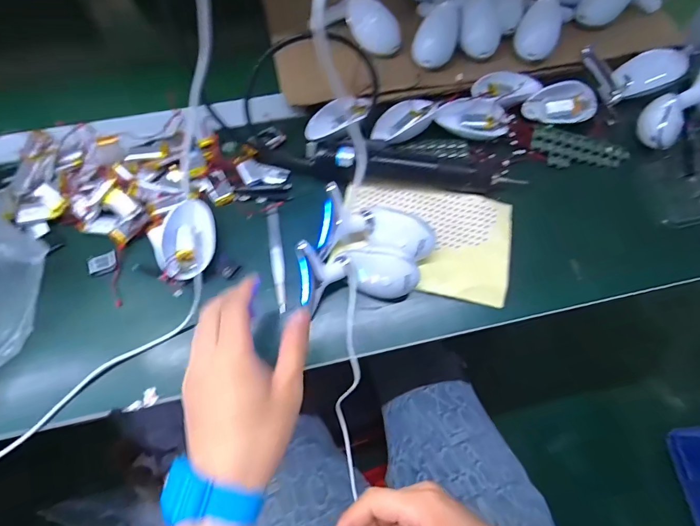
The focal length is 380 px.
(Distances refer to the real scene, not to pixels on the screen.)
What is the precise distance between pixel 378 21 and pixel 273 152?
0.221 meters

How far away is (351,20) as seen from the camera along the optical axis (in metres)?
0.474

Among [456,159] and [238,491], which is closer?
[238,491]

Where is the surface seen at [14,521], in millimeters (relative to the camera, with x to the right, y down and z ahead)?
(-720, 552, 810)

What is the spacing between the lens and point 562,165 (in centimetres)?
45.1

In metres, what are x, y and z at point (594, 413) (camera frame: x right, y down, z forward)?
(0.670, 0.412, 1.041)

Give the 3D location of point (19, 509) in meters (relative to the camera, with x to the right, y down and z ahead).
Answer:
(-0.714, 0.531, 0.816)

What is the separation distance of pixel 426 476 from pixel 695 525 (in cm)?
91.9

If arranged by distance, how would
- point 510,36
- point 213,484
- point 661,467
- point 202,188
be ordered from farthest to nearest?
1. point 661,467
2. point 510,36
3. point 202,188
4. point 213,484

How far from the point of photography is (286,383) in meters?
0.267

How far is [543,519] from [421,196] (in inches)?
15.76

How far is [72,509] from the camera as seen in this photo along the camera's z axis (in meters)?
0.687

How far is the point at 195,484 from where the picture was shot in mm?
237

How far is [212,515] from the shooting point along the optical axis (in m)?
0.234

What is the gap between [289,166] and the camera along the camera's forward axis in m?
0.432

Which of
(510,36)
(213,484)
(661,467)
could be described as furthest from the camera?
(661,467)

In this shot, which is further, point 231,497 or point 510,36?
point 510,36

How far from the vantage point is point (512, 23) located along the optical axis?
0.480 metres

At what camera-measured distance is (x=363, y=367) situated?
2.095ft

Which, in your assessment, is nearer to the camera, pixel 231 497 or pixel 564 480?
pixel 231 497

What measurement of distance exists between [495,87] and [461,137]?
8.4 cm

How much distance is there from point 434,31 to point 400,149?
160mm

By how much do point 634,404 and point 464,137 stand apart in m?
1.039
